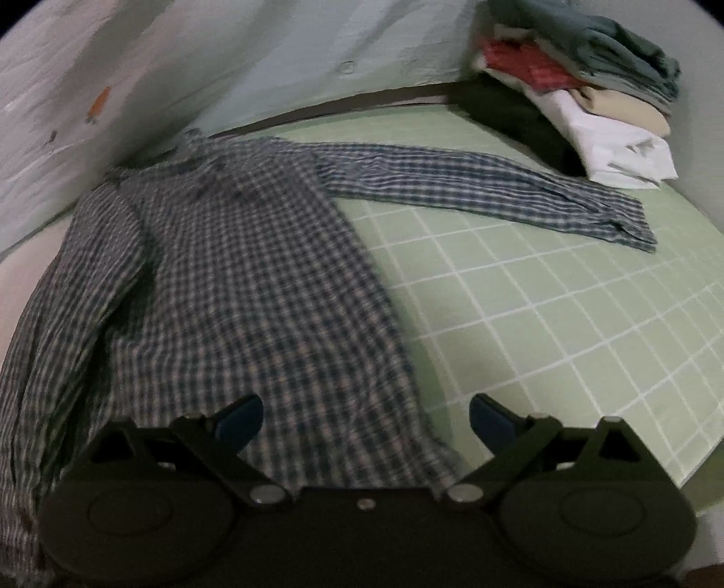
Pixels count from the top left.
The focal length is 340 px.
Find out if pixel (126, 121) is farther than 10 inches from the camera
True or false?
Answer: true
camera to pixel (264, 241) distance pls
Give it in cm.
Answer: It's about 28.5 centimetres away.
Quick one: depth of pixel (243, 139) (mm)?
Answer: Pixel (243, 139) sits about 513 millimetres away.
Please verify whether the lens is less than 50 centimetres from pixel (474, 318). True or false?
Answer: true
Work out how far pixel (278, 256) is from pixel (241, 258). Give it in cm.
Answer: approx 3.4 centimetres
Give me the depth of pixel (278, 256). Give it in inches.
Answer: Close to 10.5 inches.
